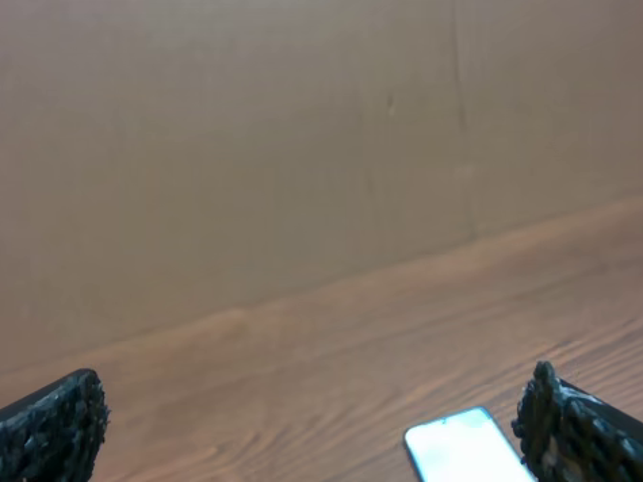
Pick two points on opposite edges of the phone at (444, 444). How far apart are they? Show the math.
Physical size ≈ 8.2 cm
Edges: (406, 444), (509, 444)
Apparent size = 509 − 406 = 103 px
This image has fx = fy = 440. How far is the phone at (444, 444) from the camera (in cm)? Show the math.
Depth = focal length × physical size ÷ apparent size = 440 × 8.2 ÷ 103 = 35.0 cm
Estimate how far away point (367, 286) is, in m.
0.636
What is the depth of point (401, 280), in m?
0.626
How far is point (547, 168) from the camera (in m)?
0.666
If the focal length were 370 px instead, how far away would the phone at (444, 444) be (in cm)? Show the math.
Depth = focal length × physical size ÷ apparent size = 370 × 8.2 ÷ 103 = 29.5 cm
